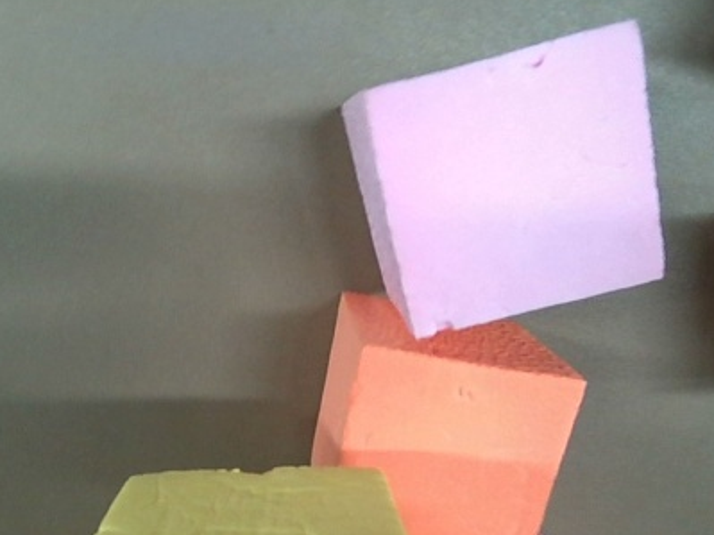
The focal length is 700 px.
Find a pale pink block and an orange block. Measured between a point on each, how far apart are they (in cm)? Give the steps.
Pale pink block: at (505, 169), depth ≈ 15.7 cm
Orange block: at (466, 412), depth ≈ 17.5 cm
Gap across the image ≈ 5.7 cm
Depth gap = 17.5 - 15.7 = 1.8 cm
Total distance = √(gap across the image² + depth gap²) = √(5.7² + 1.8²) = 6.0 cm
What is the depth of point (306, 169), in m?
0.212
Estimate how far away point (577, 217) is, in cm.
16.1
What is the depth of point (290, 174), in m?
0.213
